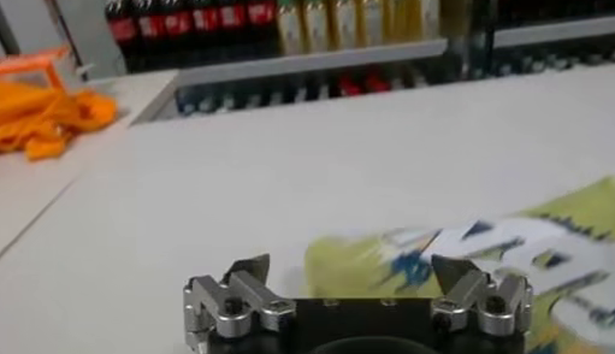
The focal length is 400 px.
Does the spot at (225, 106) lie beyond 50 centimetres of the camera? Yes
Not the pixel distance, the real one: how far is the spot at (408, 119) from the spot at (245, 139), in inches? 8.1
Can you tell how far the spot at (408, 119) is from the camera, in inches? 19.3
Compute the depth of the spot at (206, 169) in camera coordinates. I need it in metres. 0.457
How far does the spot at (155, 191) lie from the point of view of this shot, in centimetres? 42.9
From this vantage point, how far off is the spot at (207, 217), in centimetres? 37.9
